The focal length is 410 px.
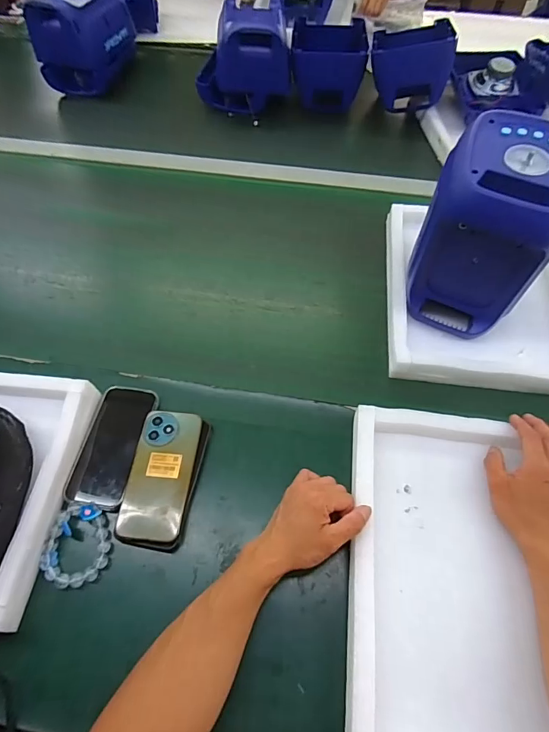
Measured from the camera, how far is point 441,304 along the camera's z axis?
644mm

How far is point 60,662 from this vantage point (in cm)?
43.0

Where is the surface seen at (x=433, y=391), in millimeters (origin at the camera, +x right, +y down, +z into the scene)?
(257, 42, 667)

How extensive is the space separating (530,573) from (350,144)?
3.227ft

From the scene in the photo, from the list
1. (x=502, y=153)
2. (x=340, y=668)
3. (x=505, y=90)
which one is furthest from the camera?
(x=505, y=90)

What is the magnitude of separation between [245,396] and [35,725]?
1.340ft

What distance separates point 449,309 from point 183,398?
0.431 m

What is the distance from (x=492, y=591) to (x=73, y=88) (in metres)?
1.363

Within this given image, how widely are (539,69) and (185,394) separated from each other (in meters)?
1.136

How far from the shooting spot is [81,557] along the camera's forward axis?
48.7cm

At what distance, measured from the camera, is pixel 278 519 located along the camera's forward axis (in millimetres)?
460

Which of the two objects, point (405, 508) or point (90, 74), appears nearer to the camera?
point (405, 508)

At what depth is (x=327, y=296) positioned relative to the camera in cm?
71.1

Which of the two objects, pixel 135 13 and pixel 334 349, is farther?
pixel 135 13

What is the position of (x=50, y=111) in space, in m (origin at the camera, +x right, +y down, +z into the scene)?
(-0.671, -0.760, 1.234)

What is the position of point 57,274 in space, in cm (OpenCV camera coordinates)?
(-38.4, -16.2, 72.9)

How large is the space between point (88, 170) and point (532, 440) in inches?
38.12

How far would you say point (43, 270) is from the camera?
736 mm

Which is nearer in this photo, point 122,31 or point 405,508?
point 405,508

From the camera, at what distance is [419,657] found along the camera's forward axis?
0.419 m

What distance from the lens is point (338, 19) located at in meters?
1.307

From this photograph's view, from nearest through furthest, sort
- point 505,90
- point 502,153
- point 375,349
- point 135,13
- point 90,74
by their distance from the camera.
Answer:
point 502,153 < point 375,349 < point 505,90 < point 90,74 < point 135,13

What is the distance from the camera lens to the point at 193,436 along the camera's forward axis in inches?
21.17
